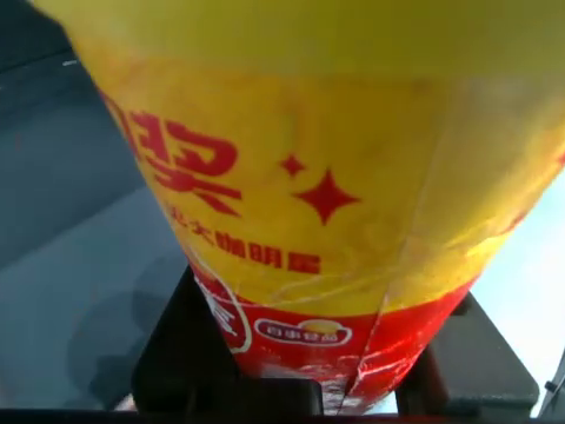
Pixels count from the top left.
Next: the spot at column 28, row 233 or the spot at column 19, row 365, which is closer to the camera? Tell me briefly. The nearer one is the spot at column 19, row 365.
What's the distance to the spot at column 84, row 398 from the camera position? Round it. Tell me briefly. The depth is 9 inches.
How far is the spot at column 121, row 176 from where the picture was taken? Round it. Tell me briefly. Looks like 13 inches.
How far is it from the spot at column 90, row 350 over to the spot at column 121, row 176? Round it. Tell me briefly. Roughly 6 inches.
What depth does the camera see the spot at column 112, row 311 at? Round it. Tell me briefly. It's roughly 10 inches from the lens.
